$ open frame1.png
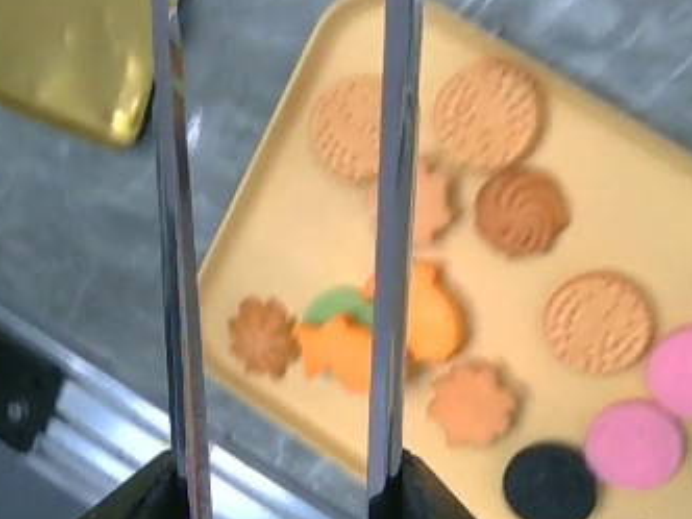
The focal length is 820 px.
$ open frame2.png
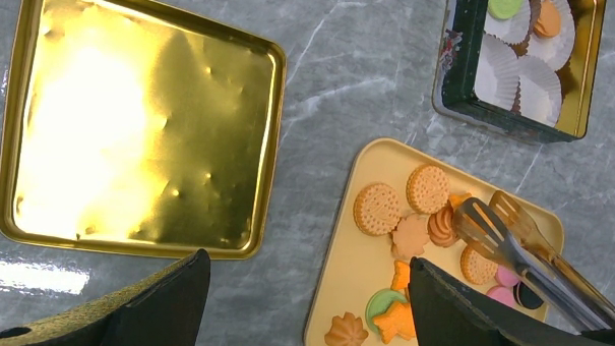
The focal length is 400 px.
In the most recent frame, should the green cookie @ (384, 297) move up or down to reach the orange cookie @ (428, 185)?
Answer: Up
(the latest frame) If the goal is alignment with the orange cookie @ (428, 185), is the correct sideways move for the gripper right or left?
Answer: Right
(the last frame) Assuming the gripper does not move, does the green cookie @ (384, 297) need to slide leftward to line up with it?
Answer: Yes
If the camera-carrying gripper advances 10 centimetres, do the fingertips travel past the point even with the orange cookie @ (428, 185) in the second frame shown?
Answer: No
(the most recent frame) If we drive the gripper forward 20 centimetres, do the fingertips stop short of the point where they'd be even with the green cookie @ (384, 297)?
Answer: No
